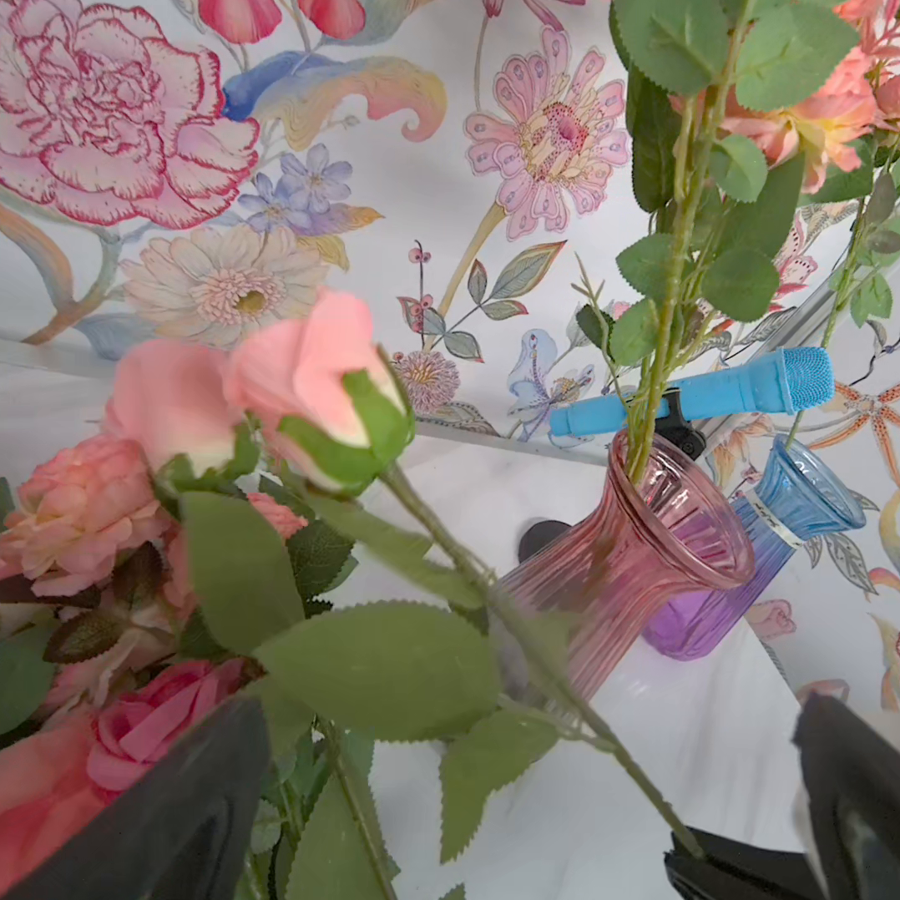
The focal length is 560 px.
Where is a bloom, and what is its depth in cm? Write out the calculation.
Pixel: (60, 86)
Opposite edges: (43, 204), (127, 9)
Size in pixels = sqrt((127 - 43)^2 + (204 - 9)^2) = 212 px
True size: about 12.4 cm
Distance from the camera = focal length * true size / size in pixels = 560 * 12.4 / 212 = 32.8 cm
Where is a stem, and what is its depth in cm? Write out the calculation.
Pixel: (394, 479)
Opposite edges: (388, 465), (698, 858)
Size in pixels = sqrt((698 - 388)^2 + (858 - 465)^2) = 501 px
True size: about 16.3 cm
Distance from the camera = focal length * true size / size in pixels = 560 * 16.3 / 501 = 18.2 cm
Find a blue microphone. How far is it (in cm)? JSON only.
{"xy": [784, 381], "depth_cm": 41.5}
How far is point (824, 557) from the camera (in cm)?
73.1
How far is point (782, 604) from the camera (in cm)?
76.1
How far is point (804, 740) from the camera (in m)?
0.096
